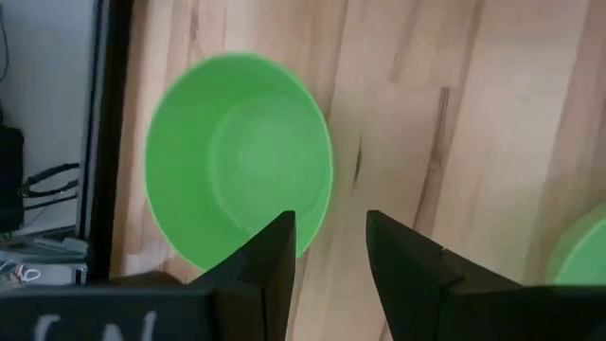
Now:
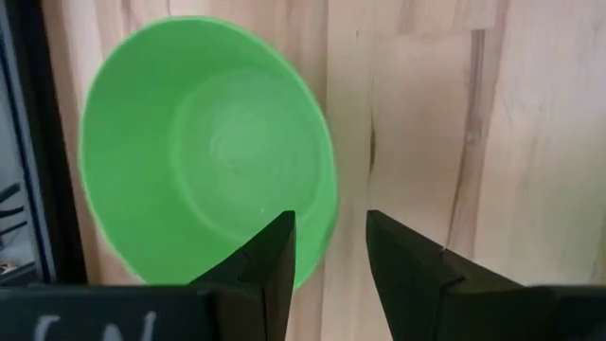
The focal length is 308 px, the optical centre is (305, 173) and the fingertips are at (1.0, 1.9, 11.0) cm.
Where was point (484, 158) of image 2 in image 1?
[442, 183]
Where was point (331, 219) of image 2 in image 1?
[323, 218]
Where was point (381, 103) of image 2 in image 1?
[369, 131]
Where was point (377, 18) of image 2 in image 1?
[374, 69]
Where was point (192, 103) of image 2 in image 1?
[230, 120]
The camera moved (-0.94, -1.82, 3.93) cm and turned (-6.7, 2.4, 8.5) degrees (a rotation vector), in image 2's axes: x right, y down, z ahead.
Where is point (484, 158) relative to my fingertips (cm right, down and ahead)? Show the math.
In image 1: (442, 183)
Lens distortion: small
Without the rotation = (442, 183) rotated by (6.7, -2.4, -8.5) degrees = (425, 128)
Parallax in x = 425 - 484 = -59 px
Pixels from centre = 425 - 305 = 120 px
Depth = (focal length · move right - pixels from centre · move ahead) / parallax = (308 · (-0.94) - 120 · 3.93) / (-59) = (-289.52 - 471.6) / (-59) = -761.12 / (-59) = 12.9 cm
Right of the camera = (x - centre x) · depth / focal length = (484 - 305) · 12.9 / 308 = 7.5 cm
Down from the camera = (y - centre y) · depth / focal length = (158 - 173) · 12.9 / 308 = -0.6 cm
Offset = (right, down, depth) - fingertips = (7.5, -0.6, 12.9) - (1.0, 1.9, 11.0) = (6.5, -2.5, 1.9) cm
Between the fingers? no
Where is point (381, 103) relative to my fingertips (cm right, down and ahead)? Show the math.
In image 1: (369, 131)
Lens distortion: small
Without the rotation = (369, 131) rotated by (6.7, -2.4, -8.5) degrees = (347, 86)
Parallax in x = 347 - 381 = -34 px
Pixels from centre = 347 - 305 = 42 px
Depth = (focal length · move right - pixels from centre · move ahead) / parallax = (308 · (-0.94) - 42 · 3.93) / (-34) = (-289.52 - 165.06) / (-34) = -454.58 / (-34) = 13.4 cm
Right of the camera = (x - centre x) · depth / focal length = (381 - 305) · 13.4 / 308 = 3.3 cm
Down from the camera = (y - centre y) · depth / focal length = (103 - 173) · 13.4 / 308 = -3.0 cm
Offset = (right, down, depth) - fingertips = (3.3, -3.0, 13.4) - (1.0, 1.9, 11.0) = (2.3, -4.9, 2.4) cm
Between the fingers? no
